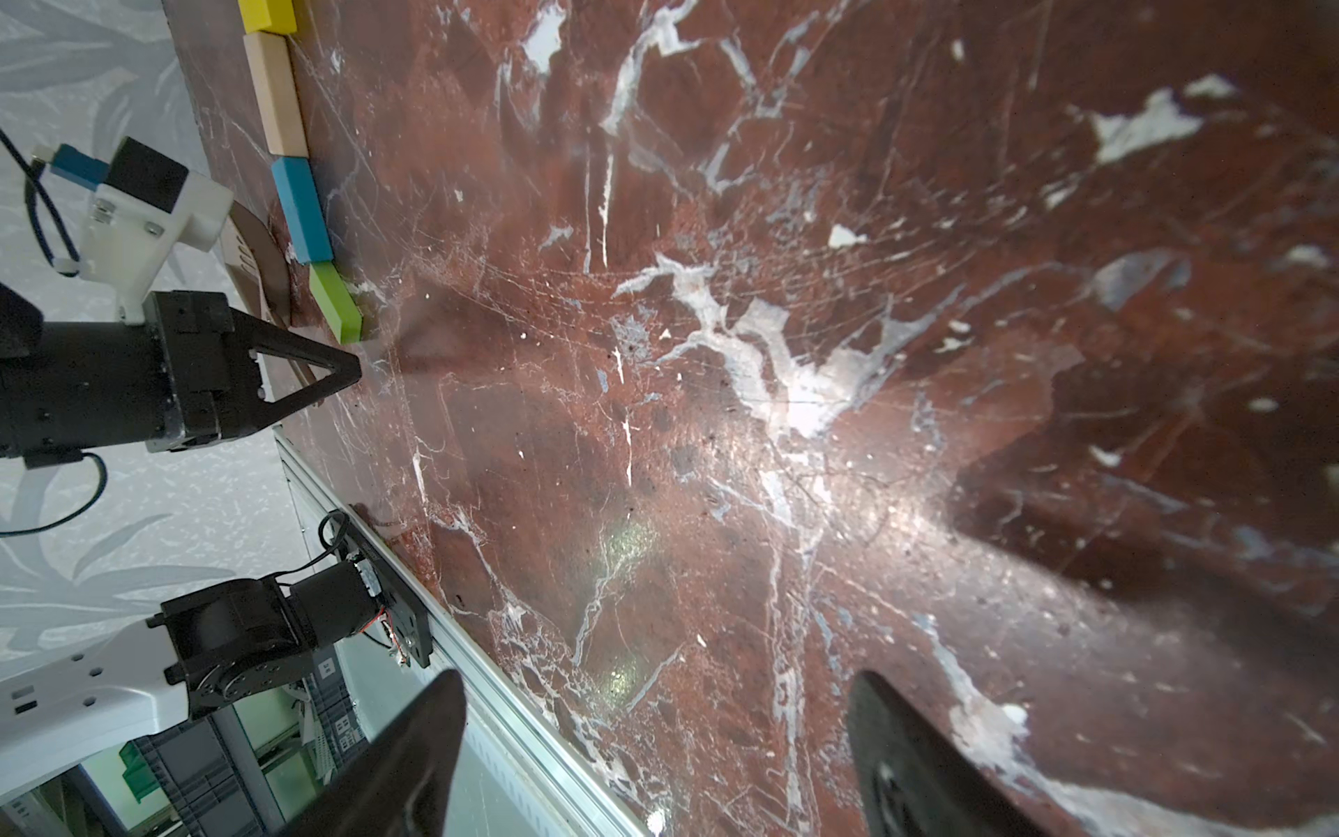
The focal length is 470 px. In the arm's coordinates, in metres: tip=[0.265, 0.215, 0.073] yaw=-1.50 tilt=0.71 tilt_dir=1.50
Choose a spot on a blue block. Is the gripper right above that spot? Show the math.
Blue block: at (290, 169)
Going straight down, the gripper lands at: (801, 533)
Error right in the picture ≈ -0.351 m
Error up in the picture ≈ 0.111 m
Picture right, in the arm's axes = (cos(yaw), sin(yaw)) = (cos(-1.50), sin(-1.50)) = (0.071, -0.997)
Picture up, in the arm's axes = (-sin(yaw), cos(yaw)) = (0.997, 0.071)
Move = error right × picture right + error up × picture up = -0.351 × (0.071, -0.997) + 0.111 × (0.997, 0.071) = (0.086, 0.358) m
Goal = tip + move = (0.265, 0.215) + (0.086, 0.358) = (0.351, 0.573) m
Distance to move = √(0.086² + 0.358²) = 0.368 m
Lined up (within 0.02 m)? 0.368 ≥ 0.02, so no
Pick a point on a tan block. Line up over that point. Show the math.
Tan block: at (267, 47)
Going straight down, the gripper lands at: (801, 533)
Error right in the picture ≈ -0.344 m
Error up in the picture ≈ 0.171 m
Picture right, in the arm's axes = (cos(yaw), sin(yaw)) = (cos(-1.50), sin(-1.50)) = (0.071, -0.997)
Picture up, in the arm's axes = (-sin(yaw), cos(yaw)) = (0.997, 0.071)
Move = error right × picture right + error up × picture up = -0.344 × (0.071, -0.997) + 0.171 × (0.997, 0.071) = (0.146, 0.355) m
Goal = tip + move = (0.265, 0.215) + (0.146, 0.355) = (0.411, 0.570) m
Distance to move = √(0.146² + 0.355²) = 0.384 m
Lined up already (within 0.02 m)? 0.384 ≥ 0.02, so no
